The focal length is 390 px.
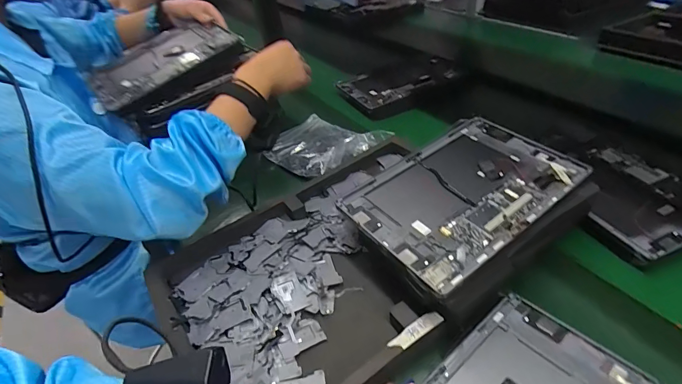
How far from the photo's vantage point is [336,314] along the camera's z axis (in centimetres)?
43.9

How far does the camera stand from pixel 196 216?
1.545 ft

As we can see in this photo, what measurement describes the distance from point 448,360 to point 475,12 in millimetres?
1075

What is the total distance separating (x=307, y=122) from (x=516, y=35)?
2.606ft

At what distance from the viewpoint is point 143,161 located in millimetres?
441

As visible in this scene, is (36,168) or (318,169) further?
(318,169)

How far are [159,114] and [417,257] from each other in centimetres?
49.7

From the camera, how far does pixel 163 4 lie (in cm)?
72.9

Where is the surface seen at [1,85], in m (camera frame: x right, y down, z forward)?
(-0.360, -0.113, 0.414)

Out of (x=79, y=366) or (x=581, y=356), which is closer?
(x=79, y=366)

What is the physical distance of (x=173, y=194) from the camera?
446mm

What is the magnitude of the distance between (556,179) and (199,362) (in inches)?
16.28

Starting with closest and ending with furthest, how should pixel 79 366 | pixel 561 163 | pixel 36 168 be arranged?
pixel 79 366 < pixel 36 168 < pixel 561 163

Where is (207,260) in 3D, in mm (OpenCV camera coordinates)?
(-176, 90, 512)

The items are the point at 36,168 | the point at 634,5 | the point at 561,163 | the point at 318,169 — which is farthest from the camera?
the point at 634,5

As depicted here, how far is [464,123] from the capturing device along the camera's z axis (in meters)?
0.53

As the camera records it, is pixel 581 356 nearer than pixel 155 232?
Yes

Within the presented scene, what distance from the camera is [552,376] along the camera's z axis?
0.35 metres

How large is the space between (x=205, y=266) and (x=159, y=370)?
0.23 meters

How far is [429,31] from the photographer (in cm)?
132.9

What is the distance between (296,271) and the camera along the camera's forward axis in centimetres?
47.1

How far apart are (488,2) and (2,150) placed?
4.036ft

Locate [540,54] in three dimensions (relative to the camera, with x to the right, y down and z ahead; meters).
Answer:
(0.622, -0.428, 1.221)
